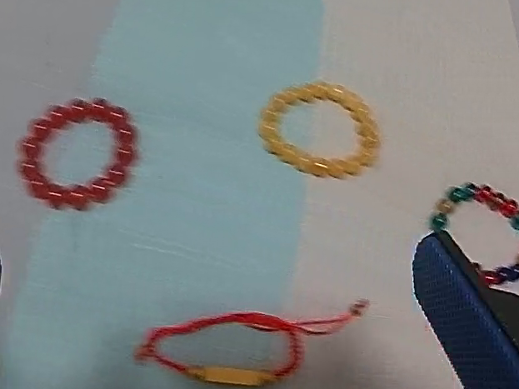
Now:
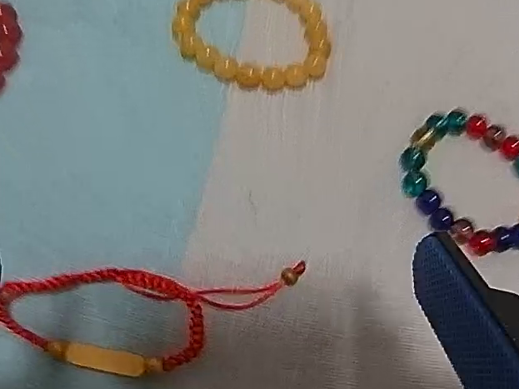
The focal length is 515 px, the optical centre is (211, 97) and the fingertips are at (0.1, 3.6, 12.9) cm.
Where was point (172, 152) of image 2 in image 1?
[268, 226]
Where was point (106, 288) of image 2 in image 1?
[229, 327]
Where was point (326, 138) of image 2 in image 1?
[377, 211]
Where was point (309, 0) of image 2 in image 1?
[361, 104]
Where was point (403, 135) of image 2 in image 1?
[431, 204]
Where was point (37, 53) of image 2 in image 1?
[153, 151]
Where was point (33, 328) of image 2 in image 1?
[177, 359]
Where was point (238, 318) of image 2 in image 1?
[323, 341]
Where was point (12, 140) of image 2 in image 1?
[142, 221]
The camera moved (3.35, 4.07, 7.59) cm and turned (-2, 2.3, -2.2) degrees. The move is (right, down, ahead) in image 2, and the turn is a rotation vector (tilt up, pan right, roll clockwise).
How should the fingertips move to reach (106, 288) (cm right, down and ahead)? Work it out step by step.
Match in image 1: (229, 327)
Lens distortion: too large to triangulate
Estimated depth ≈ 17.5 cm
Right of the camera ≈ -3.8 cm
Down from the camera ≈ 7.0 cm
Offset = (right, down, depth) - fingertips = (-3.8, 7.0, 17.5) - (0.1, 3.6, 12.9) = (-3.9, 3.4, 4.6) cm
If I closed now, would that point be between the fingertips? no
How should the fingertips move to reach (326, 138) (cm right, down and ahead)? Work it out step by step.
Match in image 1: (377, 211)
Lens distortion: too large to triangulate
Estimated depth ≈ 20.1 cm
Right of the camera = (x - centre x) * depth / focal length = (326 - 211) * 20.1 / 515 = 4.5 cm
Down from the camera = (y - centre y) * depth / focal length = (138 - 97) * 20.1 / 515 = 1.6 cm
Offset = (right, down, depth) - fingertips = (4.5, 1.6, 20.1) - (0.1, 3.6, 12.9) = (4.4, -2.0, 7.2) cm
If I closed now, would that point be between the fingertips? no
